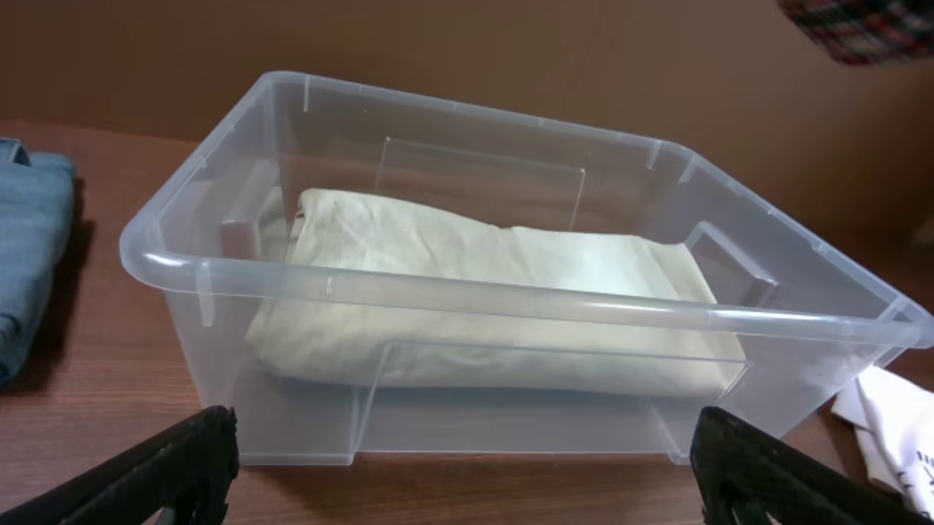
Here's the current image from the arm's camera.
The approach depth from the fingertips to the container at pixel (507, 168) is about 35.0 centimeters.
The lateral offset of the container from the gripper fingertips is 3.4 centimeters right.
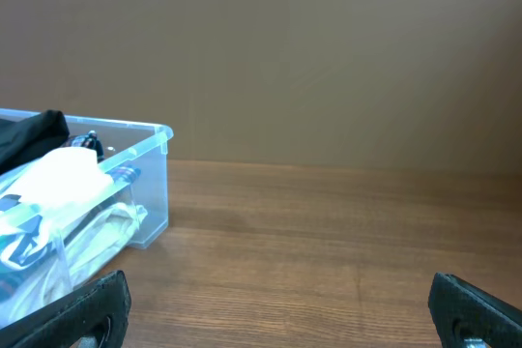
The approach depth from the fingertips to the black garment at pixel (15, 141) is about 25.6 centimeters.
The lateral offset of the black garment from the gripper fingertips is 30.5 centimeters left.
